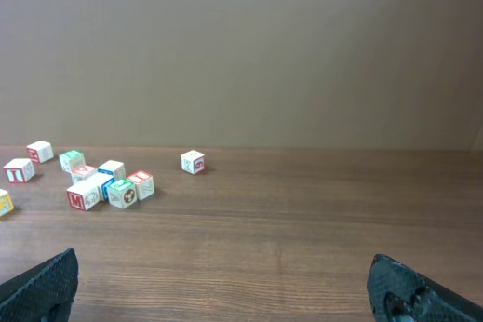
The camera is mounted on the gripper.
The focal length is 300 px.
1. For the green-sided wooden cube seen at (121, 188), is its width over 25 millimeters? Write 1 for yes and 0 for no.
1
